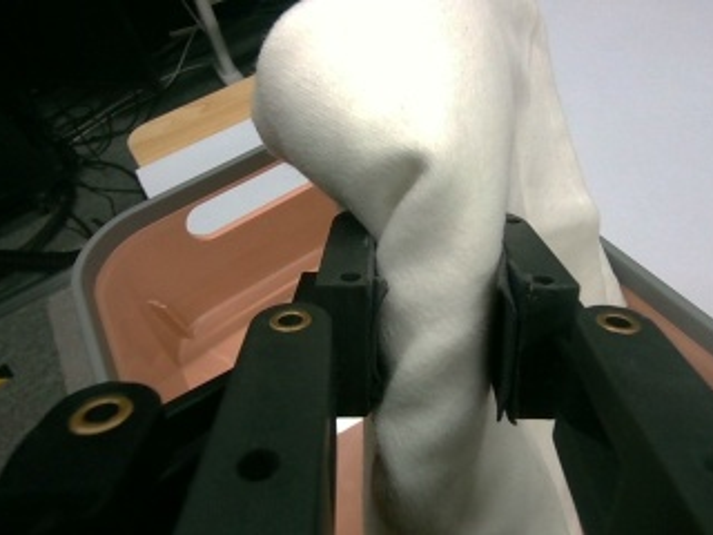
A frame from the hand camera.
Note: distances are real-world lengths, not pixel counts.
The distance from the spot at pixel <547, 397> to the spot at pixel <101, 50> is 1.93 m.
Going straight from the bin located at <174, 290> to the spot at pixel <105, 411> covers 0.23 m.
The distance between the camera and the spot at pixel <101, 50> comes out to 1.64 m.
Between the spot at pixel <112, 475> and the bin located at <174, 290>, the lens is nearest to the spot at pixel <112, 475>.
